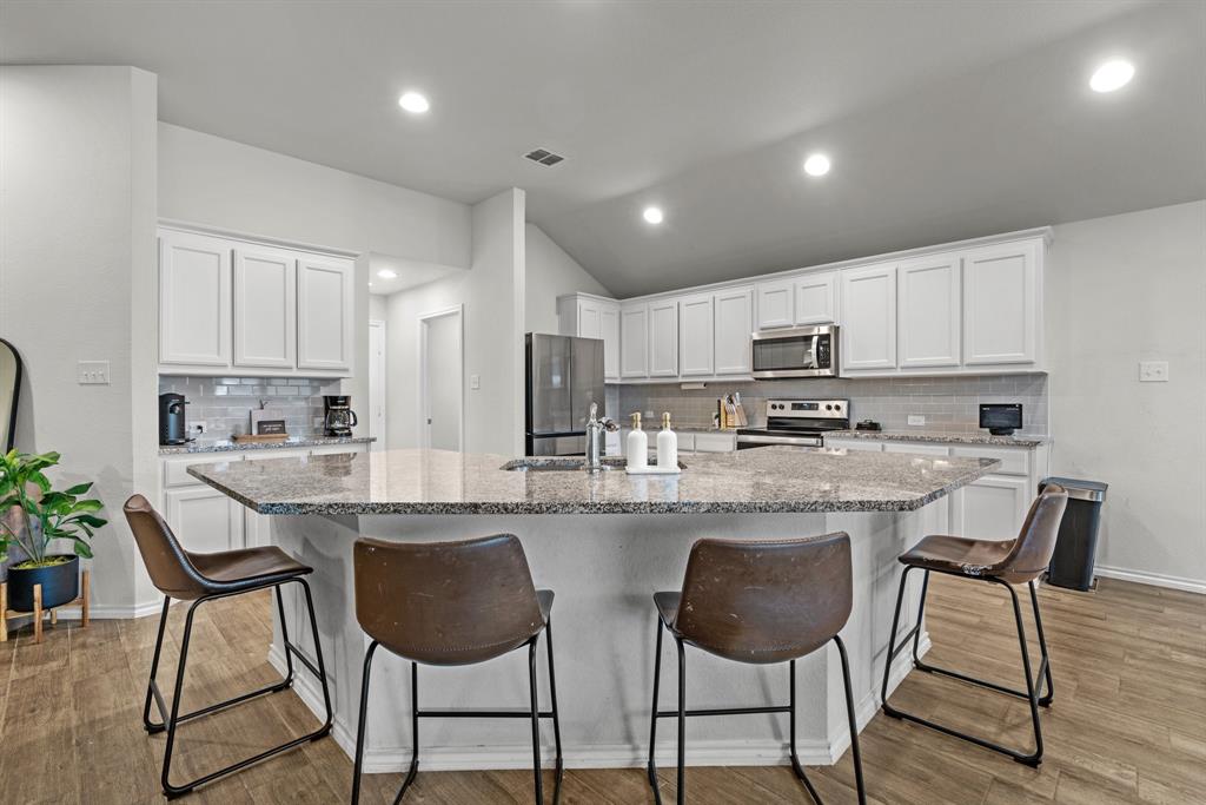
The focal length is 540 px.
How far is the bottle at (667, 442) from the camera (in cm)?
197.1
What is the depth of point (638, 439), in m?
2.017
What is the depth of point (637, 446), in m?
2.017
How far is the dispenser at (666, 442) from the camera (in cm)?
197.1
